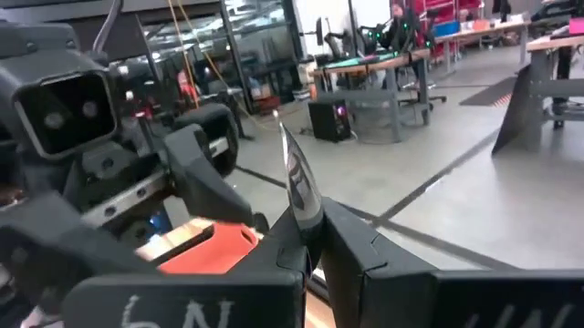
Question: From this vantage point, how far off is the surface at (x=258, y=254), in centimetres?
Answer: The surface at (x=258, y=254) sits about 6.4 cm away.

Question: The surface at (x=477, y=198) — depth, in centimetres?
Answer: I'd say 191.9 cm.

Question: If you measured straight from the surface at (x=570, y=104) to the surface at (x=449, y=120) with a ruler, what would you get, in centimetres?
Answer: Close to 106.8 cm.

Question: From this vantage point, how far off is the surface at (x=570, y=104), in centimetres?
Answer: About 232.9 cm from the camera.

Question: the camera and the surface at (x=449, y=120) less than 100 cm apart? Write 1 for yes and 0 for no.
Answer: 0

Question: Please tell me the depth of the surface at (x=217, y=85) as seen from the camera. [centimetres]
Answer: Somewhere near 479.5 cm.

